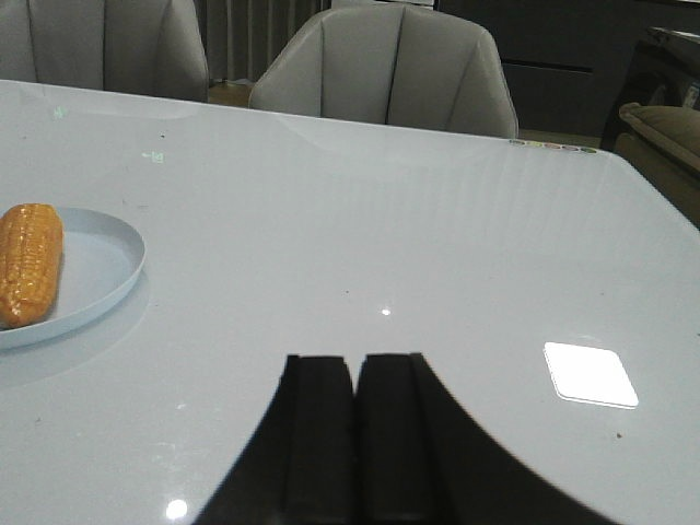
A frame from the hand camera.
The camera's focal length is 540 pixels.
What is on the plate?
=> A corn cob
Give me the range from the camera to the surface at [161, 363]. A rough figure will do.
=> About 36 centimetres.
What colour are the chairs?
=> Grey
Estimate how far the plate at pixel [104, 264] lies from the corn at pixel [30, 264] in the physical scene. A rough figure will do.
=> About 8 centimetres, straight-line.
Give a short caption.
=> Robot gripper over a dining table
Which is nearer in depth, the surface at [675, 131] or the plate at pixel [104, 264]?
=> That would be the plate at pixel [104, 264].
